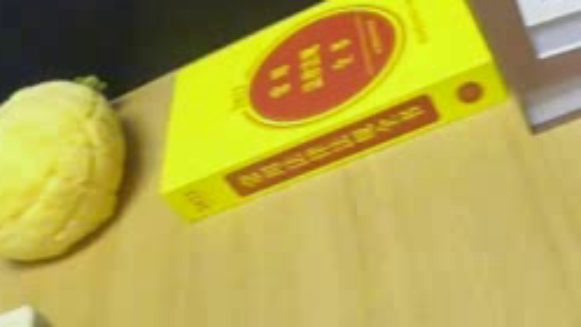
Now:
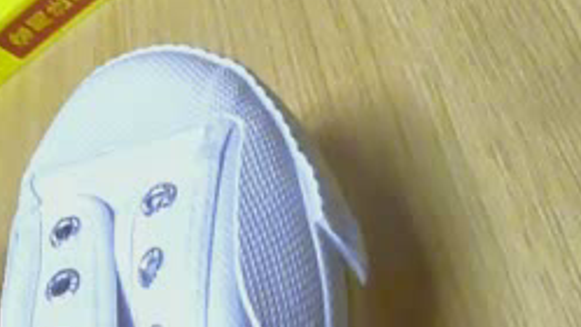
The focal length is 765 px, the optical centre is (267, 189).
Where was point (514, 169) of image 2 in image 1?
out of view
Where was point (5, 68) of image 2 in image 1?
[223, 202]
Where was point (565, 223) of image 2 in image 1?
out of view
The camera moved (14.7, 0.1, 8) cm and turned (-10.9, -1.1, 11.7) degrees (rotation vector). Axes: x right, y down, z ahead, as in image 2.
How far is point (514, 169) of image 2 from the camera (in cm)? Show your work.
Same point in image 1: out of view, so can't triangulate
Depth by eye ~ 22.9 cm
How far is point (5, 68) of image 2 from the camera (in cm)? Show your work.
Same point in image 1: (223, 202)
Lens distortion: too large to triangulate
Depth by eye ~ 50.4 cm
